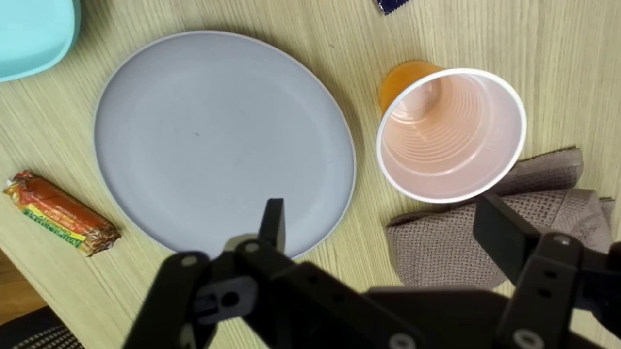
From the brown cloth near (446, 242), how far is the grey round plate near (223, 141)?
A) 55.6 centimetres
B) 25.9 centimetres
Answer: B
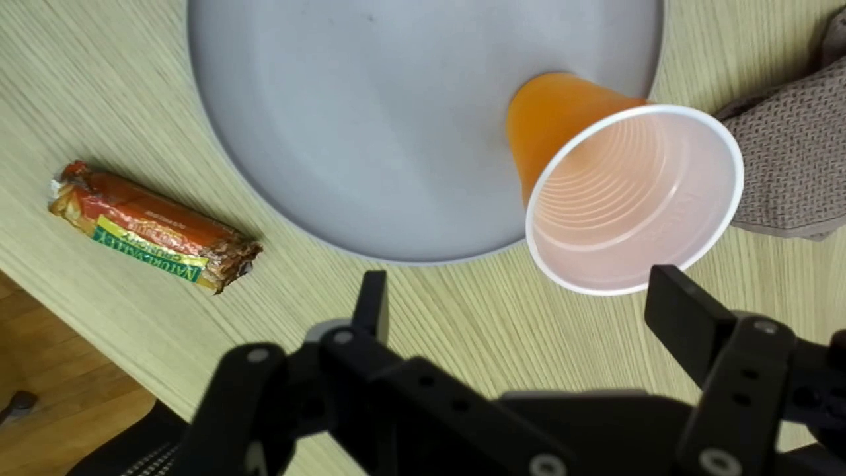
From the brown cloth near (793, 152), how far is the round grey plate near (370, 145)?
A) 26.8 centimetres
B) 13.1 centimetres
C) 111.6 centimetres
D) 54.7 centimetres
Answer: A
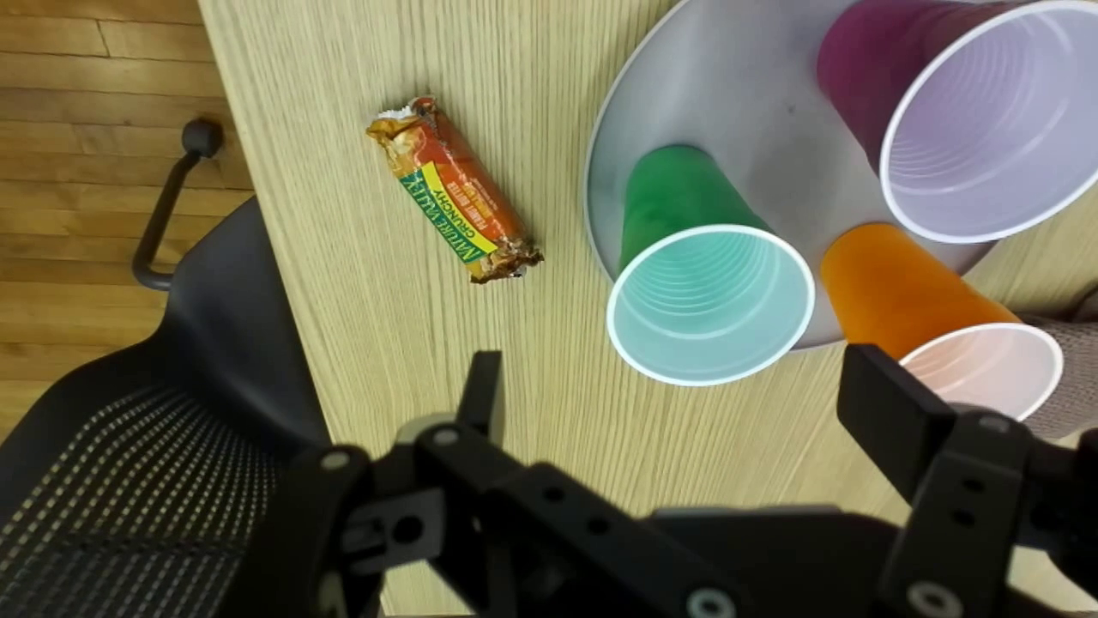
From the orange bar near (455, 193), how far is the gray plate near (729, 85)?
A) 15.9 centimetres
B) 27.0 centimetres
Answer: A
